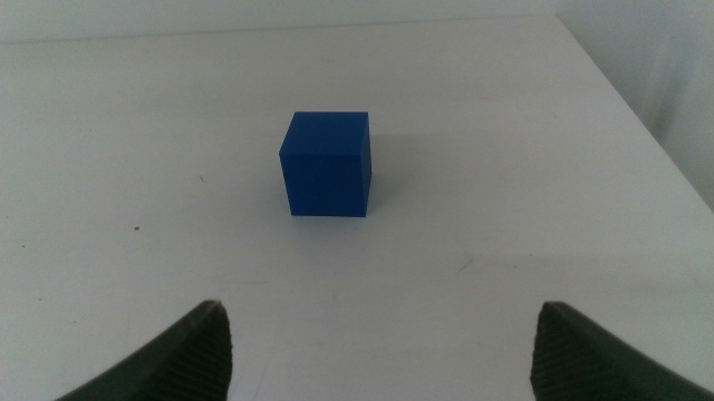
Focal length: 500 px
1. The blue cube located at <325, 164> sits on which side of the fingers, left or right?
left
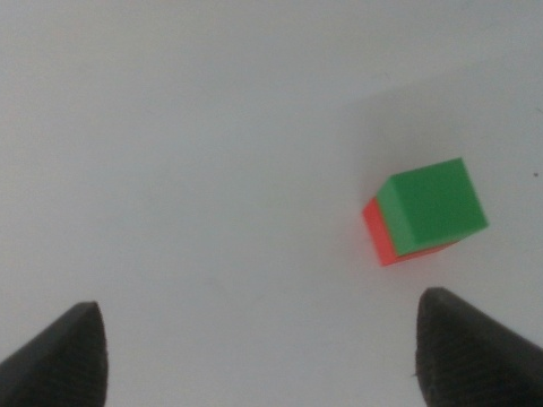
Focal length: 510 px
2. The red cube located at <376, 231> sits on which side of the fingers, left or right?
right
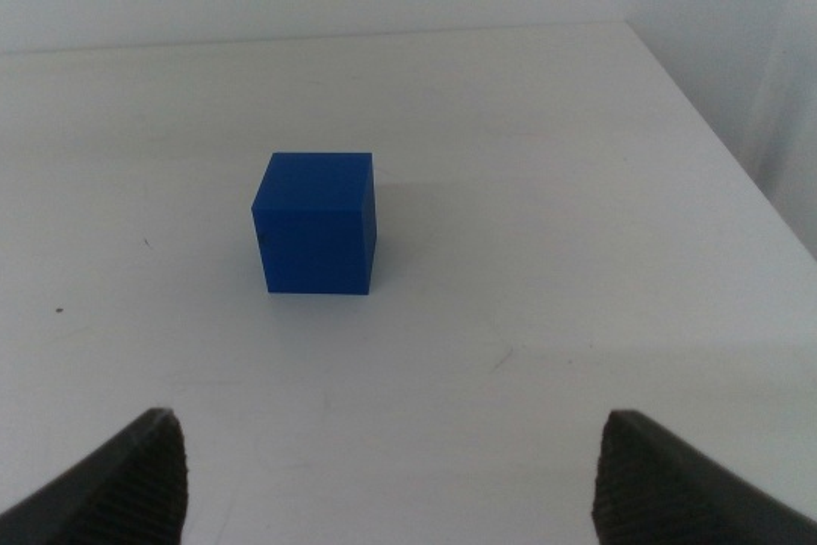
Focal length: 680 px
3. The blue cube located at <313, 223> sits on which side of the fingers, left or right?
left
